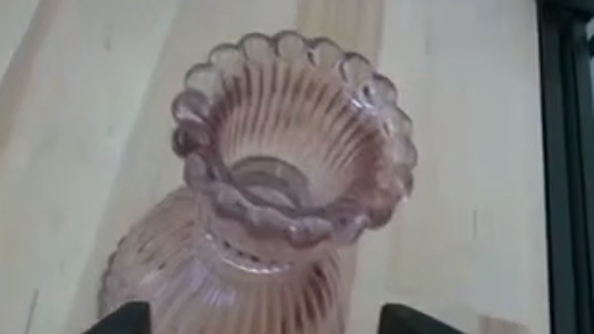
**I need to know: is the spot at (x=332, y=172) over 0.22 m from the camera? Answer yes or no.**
no

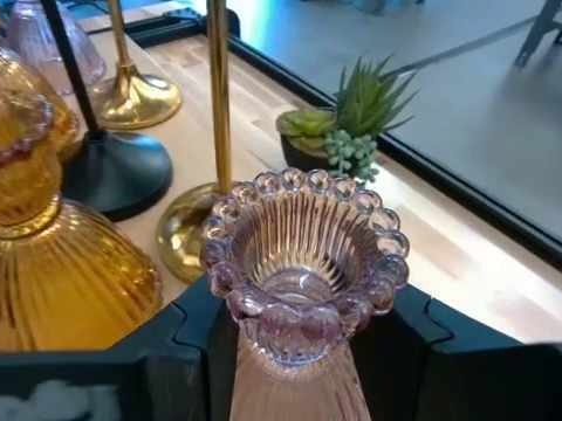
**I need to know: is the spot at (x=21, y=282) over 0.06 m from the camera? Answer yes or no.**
yes

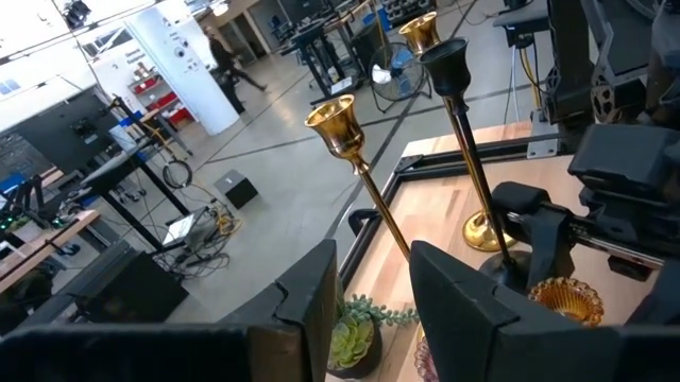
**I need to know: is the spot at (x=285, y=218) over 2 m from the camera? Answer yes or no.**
yes

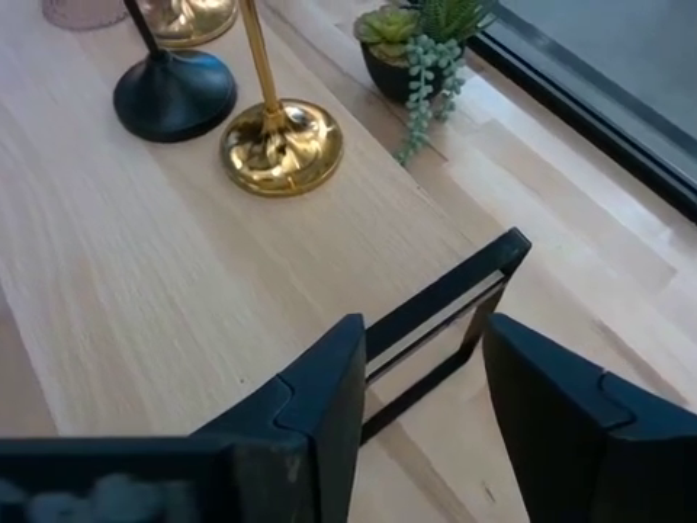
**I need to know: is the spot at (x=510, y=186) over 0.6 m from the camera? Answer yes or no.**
no

